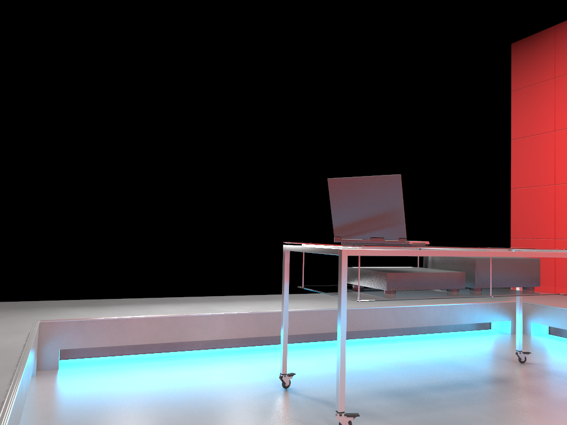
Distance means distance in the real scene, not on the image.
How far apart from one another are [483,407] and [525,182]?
3.29 m

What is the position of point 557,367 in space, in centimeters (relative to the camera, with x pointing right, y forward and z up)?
(158, 284, -89)

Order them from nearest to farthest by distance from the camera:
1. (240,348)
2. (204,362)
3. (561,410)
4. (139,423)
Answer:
(139,423)
(561,410)
(204,362)
(240,348)

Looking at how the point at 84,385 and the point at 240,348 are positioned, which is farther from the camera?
the point at 240,348

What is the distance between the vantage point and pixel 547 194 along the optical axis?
15.1ft

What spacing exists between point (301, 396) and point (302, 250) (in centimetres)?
66

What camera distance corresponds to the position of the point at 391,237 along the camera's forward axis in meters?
2.03

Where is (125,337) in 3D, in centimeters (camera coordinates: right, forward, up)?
(-86, 268, -68)

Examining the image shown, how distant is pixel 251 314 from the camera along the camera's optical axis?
297cm

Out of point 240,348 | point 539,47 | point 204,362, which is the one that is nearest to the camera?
point 204,362

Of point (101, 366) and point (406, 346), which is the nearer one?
point (101, 366)

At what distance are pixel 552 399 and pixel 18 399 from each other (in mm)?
2190

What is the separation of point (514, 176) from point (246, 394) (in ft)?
12.7

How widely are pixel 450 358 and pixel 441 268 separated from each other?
792 millimetres

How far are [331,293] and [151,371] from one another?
1107mm

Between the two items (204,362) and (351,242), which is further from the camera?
(204,362)

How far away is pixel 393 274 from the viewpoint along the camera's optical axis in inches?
83.0

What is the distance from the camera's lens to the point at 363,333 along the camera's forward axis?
3517mm

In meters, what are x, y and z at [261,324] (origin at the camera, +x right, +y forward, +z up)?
(-0.13, 3.00, -0.68)

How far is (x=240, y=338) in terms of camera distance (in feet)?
10.3

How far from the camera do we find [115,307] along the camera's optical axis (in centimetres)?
304

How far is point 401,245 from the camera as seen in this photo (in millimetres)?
2078

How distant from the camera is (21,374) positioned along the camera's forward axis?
1575mm
